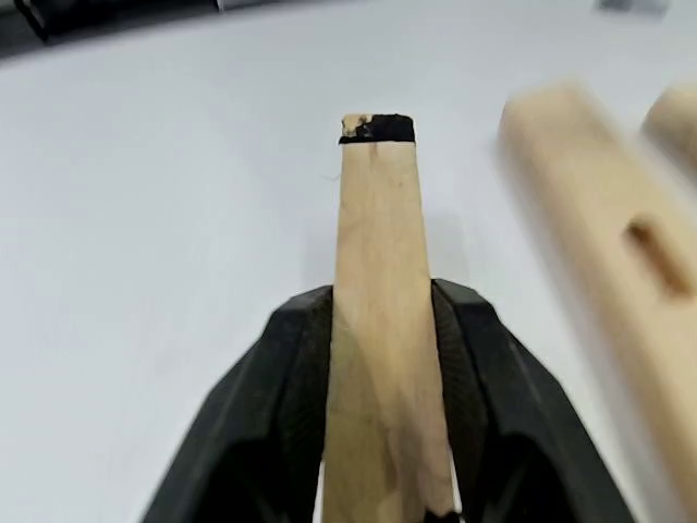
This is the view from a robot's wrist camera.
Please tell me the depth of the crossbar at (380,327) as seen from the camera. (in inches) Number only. 3.4
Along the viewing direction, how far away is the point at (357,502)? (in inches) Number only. 2.7
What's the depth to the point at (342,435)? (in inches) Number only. 2.9
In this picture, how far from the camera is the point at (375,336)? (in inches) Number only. 3.4
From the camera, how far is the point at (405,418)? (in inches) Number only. 3.0
